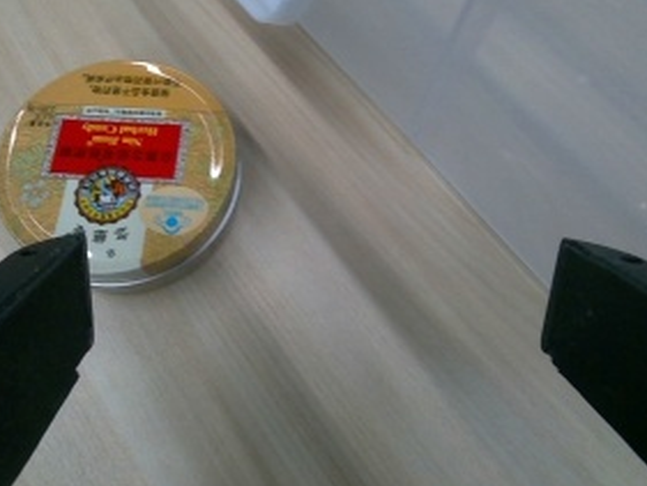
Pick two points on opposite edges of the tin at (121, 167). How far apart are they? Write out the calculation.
True size: about 7.1 cm
Endpoints: (22, 110), (225, 228)
Size in pixels = sqrt((225 - 22)^2 + (228 - 110)^2) = 235 px
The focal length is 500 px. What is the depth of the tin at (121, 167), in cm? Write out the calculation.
Depth = focal length * true size / size in pixels = 500 * 7.1 / 235 = 15.1 cm
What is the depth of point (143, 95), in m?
0.153
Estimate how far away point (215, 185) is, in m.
0.142
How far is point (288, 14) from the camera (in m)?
0.127
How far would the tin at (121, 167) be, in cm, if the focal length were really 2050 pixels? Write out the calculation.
Depth = focal length * true size / size in pixels = 2050 * 7.1 / 235 = 61.9 cm
